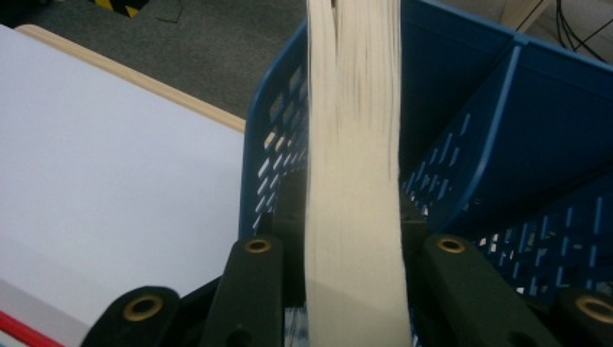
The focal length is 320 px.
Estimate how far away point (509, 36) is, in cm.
13.2
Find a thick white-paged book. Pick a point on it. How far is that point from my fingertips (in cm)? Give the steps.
Where the fingertips would meet: pixel (330, 192), depth ≈ 11.2 cm
Thick white-paged book: pixel (354, 265), depth ≈ 7.1 cm
Forward = object depth − fingertip depth = 7.1 − 11.2 = -4.1 cm
Right of the fingertips ≈ 0.2 cm
Down from the fingertips ≈ 1.4 cm
Total distance = √(forward² + right² + down²) = √((-4.1)² + 0.2² + 1.4²) = 4.3 cm
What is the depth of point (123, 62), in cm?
119.8
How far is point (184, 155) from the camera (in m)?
0.394
